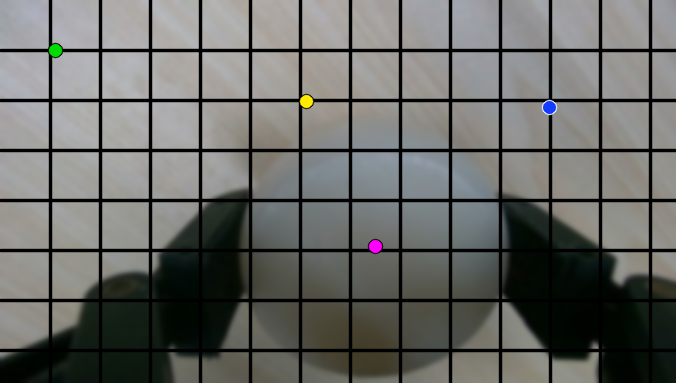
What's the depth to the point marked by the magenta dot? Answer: approx. 7.6 centimeters
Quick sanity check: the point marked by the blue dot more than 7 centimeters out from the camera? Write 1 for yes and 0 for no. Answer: 1
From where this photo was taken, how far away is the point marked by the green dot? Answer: approx. 10.7 centimeters
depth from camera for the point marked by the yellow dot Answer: approx. 11.6 centimeters
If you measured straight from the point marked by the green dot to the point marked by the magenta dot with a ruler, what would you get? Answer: approx. 11.5 centimeters
